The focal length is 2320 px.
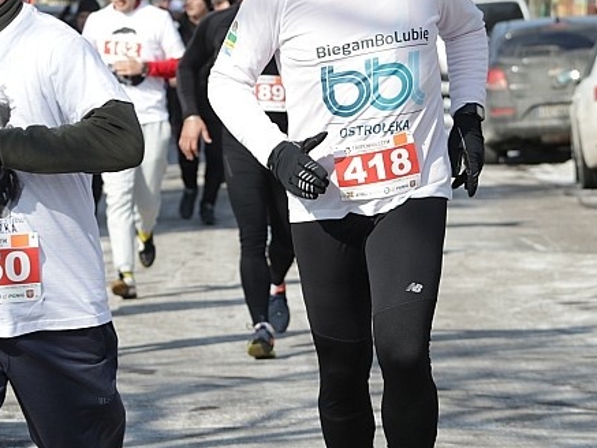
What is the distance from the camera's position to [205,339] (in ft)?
41.3

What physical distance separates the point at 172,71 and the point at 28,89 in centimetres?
862

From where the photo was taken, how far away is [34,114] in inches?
211

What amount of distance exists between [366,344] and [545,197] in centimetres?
1648

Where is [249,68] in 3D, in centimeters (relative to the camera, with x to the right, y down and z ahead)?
(-14, -45, 675)

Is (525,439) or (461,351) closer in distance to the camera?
(525,439)

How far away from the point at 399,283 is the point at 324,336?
0.30 meters

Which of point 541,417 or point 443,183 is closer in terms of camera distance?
point 443,183

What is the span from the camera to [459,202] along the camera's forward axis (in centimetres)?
2248

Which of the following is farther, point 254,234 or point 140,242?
point 140,242

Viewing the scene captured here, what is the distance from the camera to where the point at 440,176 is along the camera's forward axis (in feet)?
21.6

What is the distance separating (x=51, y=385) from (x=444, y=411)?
4.92m

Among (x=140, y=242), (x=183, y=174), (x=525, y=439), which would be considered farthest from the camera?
(x=183, y=174)

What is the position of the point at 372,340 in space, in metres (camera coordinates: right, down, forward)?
(0.21, 0.33, 6.63)

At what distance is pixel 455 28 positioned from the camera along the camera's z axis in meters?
6.86

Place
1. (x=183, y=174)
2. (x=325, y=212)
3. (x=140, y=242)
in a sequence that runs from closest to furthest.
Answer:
(x=325, y=212) → (x=140, y=242) → (x=183, y=174)

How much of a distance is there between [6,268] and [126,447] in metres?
4.05

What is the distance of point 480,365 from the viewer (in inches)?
455

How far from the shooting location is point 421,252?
6.46 meters

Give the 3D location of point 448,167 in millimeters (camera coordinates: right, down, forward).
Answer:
(428, -162, 6652)

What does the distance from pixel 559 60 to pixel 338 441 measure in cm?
2050

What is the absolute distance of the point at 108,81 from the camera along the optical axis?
5416mm

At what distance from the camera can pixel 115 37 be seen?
14.2 metres
